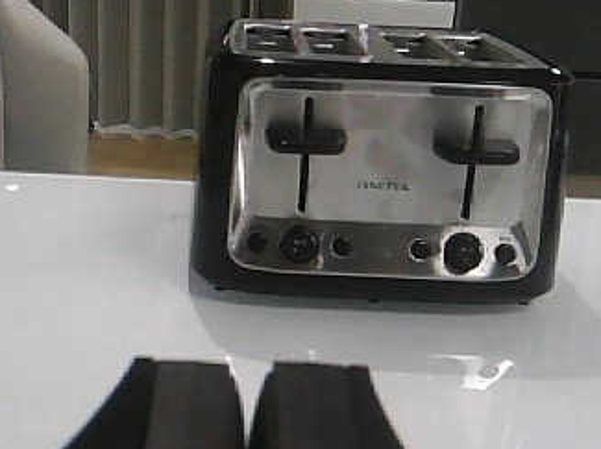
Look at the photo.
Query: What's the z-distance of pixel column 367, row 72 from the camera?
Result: ~0.603 m
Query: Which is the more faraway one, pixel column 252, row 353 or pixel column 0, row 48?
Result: pixel column 0, row 48
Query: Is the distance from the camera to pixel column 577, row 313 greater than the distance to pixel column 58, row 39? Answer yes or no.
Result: no
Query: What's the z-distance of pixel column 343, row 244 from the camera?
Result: ~0.634 m
